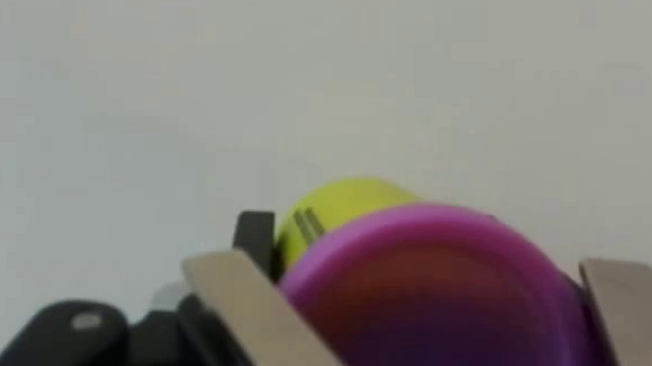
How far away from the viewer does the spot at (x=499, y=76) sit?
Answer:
About 18.9cm
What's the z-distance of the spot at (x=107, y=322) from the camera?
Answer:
About 11.2cm
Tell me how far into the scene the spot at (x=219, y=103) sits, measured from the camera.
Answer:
About 19.0cm
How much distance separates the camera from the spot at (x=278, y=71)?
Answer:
About 18.8cm
